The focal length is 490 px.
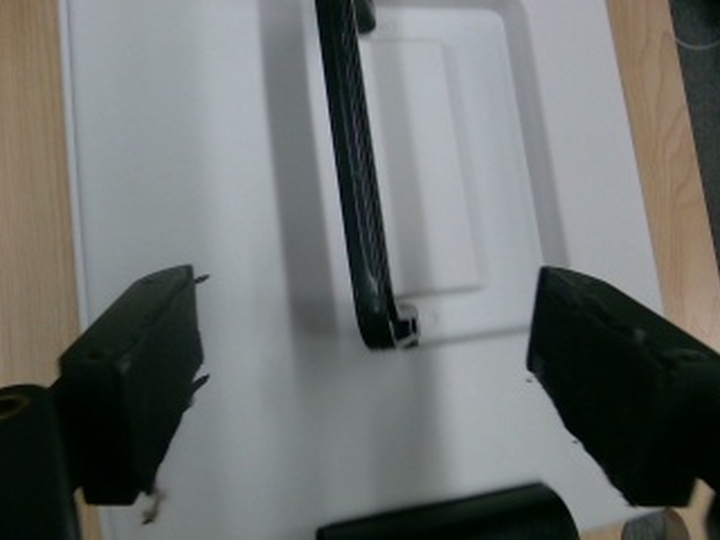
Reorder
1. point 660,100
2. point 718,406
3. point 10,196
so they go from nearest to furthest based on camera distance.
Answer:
point 718,406 → point 10,196 → point 660,100

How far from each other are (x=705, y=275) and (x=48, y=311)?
41.4 cm

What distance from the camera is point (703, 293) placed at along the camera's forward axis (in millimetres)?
347

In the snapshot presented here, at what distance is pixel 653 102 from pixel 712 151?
1014 millimetres

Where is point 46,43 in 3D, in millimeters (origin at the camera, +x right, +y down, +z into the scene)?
(-177, -128, 262)

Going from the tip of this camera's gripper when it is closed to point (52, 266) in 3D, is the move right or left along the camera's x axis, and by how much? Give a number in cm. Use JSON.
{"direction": "left", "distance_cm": 16.5}

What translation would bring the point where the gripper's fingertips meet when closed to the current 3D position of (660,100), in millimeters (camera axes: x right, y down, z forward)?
(210, -126, 245)

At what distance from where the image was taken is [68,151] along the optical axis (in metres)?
0.258

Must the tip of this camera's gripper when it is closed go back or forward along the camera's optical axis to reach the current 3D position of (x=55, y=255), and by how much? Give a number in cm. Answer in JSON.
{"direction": "forward", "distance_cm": 13.8}

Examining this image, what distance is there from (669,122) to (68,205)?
0.395 meters

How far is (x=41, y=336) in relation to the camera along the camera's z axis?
24.5 cm

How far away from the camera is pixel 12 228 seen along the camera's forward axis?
0.810 feet

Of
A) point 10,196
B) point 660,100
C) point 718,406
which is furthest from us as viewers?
point 660,100

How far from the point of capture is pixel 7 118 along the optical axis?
253 mm

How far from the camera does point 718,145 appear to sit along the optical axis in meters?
1.171

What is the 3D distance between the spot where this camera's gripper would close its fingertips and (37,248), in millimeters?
221

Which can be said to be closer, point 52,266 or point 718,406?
point 718,406

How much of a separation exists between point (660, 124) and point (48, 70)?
395mm

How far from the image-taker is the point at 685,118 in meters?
0.361

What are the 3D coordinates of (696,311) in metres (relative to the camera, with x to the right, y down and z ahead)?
(0.226, 0.028, 0.344)

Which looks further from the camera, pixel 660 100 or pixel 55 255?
pixel 660 100

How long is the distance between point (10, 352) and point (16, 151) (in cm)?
10.8

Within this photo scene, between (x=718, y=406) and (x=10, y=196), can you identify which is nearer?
(x=718, y=406)

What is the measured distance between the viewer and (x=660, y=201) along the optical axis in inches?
13.69

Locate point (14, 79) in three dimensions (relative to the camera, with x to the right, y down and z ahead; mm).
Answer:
(-191, -105, 256)

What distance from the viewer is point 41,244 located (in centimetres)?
24.9

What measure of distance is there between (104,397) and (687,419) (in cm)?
7.7
